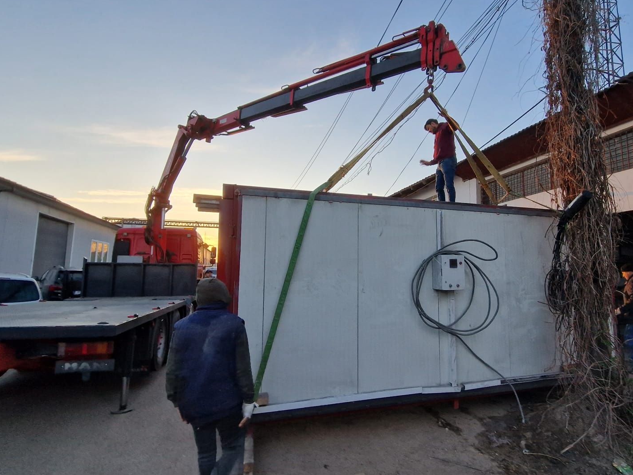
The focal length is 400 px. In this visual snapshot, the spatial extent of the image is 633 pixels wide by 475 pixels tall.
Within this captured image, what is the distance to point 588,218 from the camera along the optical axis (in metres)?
4.14

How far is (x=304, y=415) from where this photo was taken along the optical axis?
4.11 meters

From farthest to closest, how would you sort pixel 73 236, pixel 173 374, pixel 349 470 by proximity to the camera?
1. pixel 73 236
2. pixel 349 470
3. pixel 173 374

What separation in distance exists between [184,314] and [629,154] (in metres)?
10.1

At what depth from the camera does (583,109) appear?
13.7 feet

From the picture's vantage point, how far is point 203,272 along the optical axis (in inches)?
733

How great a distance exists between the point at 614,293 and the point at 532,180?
23.6 feet

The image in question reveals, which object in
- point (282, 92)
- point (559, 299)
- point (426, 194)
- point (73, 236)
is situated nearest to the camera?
point (559, 299)

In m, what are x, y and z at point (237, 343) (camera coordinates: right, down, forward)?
(-0.55, 0.76, 2.98)

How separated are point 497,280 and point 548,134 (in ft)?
6.10

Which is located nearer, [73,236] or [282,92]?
[282,92]

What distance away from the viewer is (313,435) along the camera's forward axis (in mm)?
4327

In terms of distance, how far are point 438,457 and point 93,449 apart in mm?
3355

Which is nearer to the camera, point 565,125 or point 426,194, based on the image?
point 565,125

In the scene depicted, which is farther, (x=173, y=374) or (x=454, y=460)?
(x=454, y=460)

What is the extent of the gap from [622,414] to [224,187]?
477cm

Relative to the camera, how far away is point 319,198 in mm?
4355

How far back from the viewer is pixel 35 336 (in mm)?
4265

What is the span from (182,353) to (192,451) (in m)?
1.73

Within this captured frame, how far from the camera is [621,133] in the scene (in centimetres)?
764

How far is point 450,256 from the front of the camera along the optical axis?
456cm

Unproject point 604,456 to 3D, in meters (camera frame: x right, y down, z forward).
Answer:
(2.76, 2.10, 3.60)

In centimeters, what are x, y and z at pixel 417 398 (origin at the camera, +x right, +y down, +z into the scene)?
(115, 180, 441)
